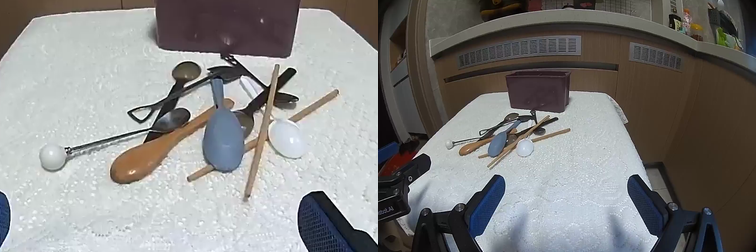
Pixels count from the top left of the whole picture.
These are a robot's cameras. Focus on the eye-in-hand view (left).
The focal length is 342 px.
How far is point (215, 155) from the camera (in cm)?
26.3
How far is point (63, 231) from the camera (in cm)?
21.7
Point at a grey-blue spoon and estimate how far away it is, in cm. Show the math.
Pixel: (222, 139)
Edge pixels: (206, 123), (242, 126)
Size in pixels = √((242 − 206)² + (126 − 123)²) = 36 px
Real size ≈ 3.1 cm
Depth = focal length × real size / size in pixels = 342 × 3.1 / 36 = 29.5 cm
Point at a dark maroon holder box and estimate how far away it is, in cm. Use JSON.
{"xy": [226, 8], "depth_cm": 40.0}
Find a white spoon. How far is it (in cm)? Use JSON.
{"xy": [287, 137], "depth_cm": 28.0}
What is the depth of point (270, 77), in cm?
38.0
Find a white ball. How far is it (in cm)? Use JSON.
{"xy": [55, 157], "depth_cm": 26.5}
